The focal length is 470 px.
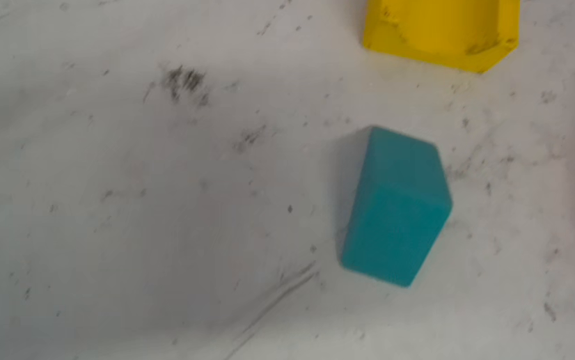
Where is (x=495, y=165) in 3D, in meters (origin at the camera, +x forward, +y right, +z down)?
(0.207, 0.091, -0.007)

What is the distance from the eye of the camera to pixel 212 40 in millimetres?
204

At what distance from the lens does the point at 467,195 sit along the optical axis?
20.4 cm

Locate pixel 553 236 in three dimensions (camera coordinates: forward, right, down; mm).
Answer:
(204, 113, 21)

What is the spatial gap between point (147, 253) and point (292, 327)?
0.204 feet

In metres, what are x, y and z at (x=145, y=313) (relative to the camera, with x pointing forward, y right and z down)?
(0.183, -0.054, 0.046)

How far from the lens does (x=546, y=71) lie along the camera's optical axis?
21.8 centimetres

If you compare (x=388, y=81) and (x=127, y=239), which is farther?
(x=388, y=81)

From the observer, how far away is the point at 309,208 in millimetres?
196

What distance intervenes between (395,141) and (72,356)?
0.146 metres

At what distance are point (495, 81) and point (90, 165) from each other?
181 mm

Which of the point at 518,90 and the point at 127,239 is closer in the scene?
the point at 127,239

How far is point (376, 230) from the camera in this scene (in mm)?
180

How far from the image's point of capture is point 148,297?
0.605 feet

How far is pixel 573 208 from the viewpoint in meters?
0.207

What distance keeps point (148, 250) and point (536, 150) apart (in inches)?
6.74

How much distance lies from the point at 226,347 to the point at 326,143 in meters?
0.085

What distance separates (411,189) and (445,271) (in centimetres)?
4.5

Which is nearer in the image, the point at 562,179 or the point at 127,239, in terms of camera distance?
the point at 127,239

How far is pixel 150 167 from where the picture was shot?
192mm

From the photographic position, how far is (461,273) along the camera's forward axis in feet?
0.648
